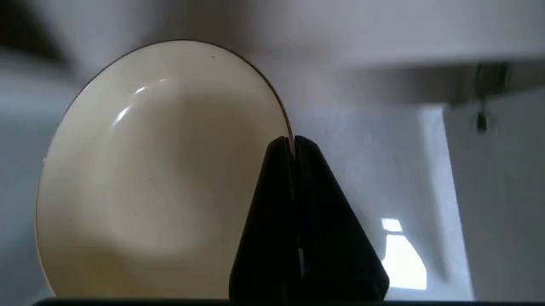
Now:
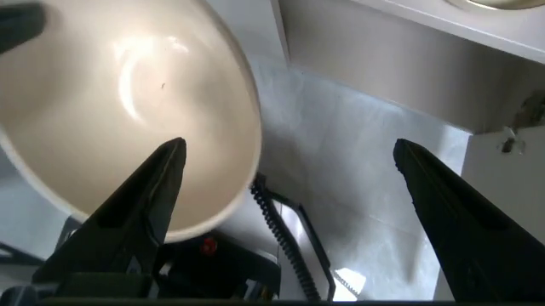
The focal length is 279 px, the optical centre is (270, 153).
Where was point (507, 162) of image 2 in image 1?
[487, 144]
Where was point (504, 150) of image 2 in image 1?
[480, 127]
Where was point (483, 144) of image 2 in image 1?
[457, 122]
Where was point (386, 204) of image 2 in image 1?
[387, 206]
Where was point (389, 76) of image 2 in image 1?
[327, 81]
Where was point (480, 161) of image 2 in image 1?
[461, 141]
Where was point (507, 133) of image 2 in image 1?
[475, 108]
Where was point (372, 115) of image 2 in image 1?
[334, 119]
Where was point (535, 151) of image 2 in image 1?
[510, 129]
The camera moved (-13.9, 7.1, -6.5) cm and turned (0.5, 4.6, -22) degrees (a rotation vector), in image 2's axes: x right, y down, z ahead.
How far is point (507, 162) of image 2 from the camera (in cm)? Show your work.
In image 1: (487, 144)
Lens distortion: small
Without the rotation = (487, 144) rotated by (-0.5, -4.6, 22) degrees = (442, 220)
Shift in x = 442 - 507 = -65 px
Pixels from centre = 442 - 270 = 172 px
Depth = (focal length * move right - pixels from centre * move ahead) / shift = (279 * (-13.9) - 172 * (-6.5)) / (-65) = (-3878.1 - (-1118)) / (-65) = -2760.1 / (-65) = 42.5 cm
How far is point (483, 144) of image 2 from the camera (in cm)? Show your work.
In image 1: (457, 122)
Lens distortion: small
Without the rotation = (457, 122) rotated by (-0.5, -4.6, 22) degrees = (424, 191)
Shift in x = 424 - 483 = -59 px
Pixels from centre = 424 - 270 = 154 px
Depth = (focal length * move right - pixels from centre * move ahead) / shift = (279 * (-13.9) - 154 * (-6.5)) / (-59) = (-3878.1 - (-1001)) / (-59) = -2877.1 / (-59) = 48.8 cm
